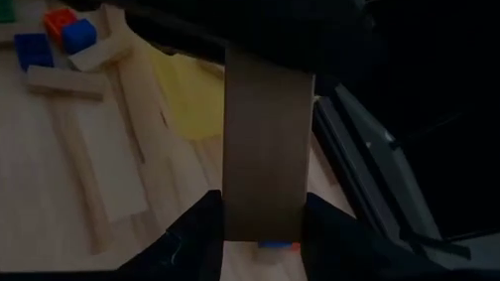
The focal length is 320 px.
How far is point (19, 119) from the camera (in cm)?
32.7
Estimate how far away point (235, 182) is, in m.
0.095
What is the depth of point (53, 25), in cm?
36.2
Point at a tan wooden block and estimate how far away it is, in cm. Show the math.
Pixel: (266, 153)
Edges: (264, 240), (270, 64)
Apparent size = sqrt((270 - 264)^2 + (240 - 64)^2) = 176 px
True size: about 5.2 cm
Depth = focal length * true size / apparent size = 320 * 5.2 / 176 = 9.5 cm
